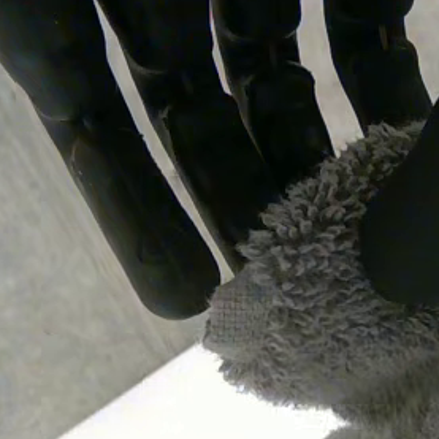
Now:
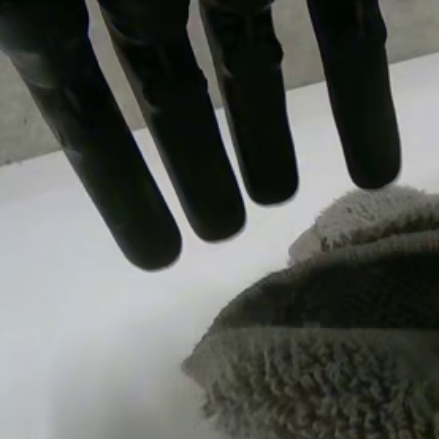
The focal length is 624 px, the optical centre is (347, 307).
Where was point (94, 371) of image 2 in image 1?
out of view
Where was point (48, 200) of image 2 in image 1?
out of view
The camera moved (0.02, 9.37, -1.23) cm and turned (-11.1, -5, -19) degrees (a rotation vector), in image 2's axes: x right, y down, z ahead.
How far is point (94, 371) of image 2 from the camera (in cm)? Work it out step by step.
Same point in image 1: out of view, so can't triangulate
Estimated depth ~ 32.2 cm
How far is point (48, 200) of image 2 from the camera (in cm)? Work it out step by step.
Same point in image 1: out of view, so can't triangulate
Estimated depth ~ 49.7 cm
